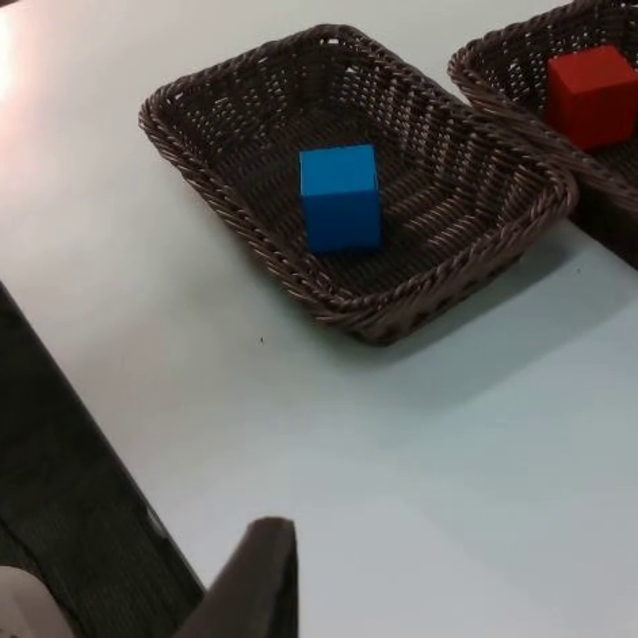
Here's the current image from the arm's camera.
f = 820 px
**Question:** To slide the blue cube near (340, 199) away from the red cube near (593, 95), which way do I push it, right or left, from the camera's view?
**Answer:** left

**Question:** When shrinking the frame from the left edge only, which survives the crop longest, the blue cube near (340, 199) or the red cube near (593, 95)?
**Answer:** the red cube

